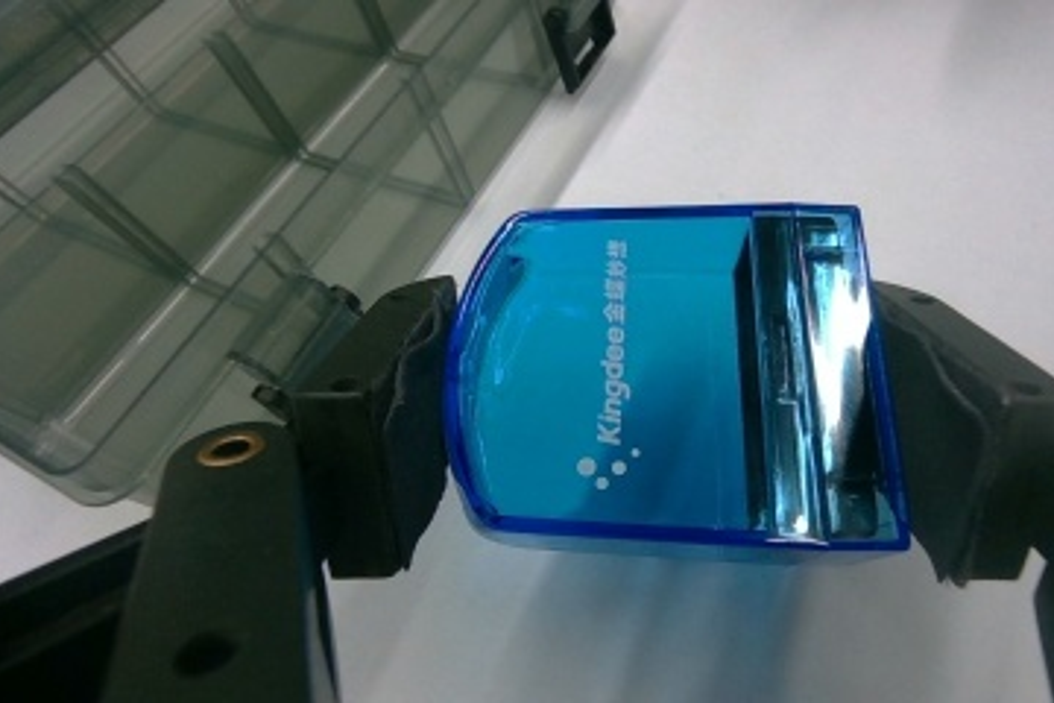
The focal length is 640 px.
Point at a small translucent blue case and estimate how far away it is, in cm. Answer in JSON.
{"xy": [671, 417], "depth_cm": 8.7}
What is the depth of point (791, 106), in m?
0.178
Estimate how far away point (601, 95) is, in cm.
19.0
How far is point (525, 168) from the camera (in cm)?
17.9
